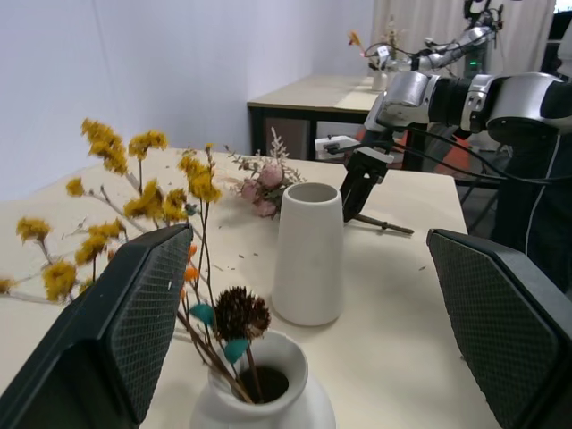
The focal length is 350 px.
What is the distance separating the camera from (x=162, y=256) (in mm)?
79

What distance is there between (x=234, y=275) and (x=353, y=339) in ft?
0.56

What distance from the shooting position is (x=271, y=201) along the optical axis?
587mm

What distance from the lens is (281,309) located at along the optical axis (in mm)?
383

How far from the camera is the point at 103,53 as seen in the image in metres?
0.75

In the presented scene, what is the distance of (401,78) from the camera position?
444 millimetres

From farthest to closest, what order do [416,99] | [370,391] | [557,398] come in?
[416,99] > [370,391] > [557,398]

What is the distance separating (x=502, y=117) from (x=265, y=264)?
12.77 inches

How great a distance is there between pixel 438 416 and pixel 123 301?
307mm

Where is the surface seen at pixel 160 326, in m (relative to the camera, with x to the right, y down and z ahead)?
(-0.027, 0.024, 0.077)

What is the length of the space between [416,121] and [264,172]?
24.0 cm

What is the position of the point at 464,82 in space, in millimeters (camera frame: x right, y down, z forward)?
(209, -156, 409)

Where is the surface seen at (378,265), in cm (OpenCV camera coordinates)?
(12.3, 6.6, 46.8)

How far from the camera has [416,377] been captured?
1.040ft

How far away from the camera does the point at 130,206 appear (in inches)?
7.68

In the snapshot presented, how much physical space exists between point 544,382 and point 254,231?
0.50 m

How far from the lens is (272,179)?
1.848 ft

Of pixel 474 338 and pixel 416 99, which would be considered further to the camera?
pixel 416 99

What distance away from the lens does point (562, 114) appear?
34.0 cm

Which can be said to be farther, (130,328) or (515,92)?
(515,92)

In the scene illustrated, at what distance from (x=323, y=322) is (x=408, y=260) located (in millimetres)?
175

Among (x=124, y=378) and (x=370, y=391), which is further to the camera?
(x=370, y=391)

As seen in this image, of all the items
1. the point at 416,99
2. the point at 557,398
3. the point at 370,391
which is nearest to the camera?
the point at 557,398
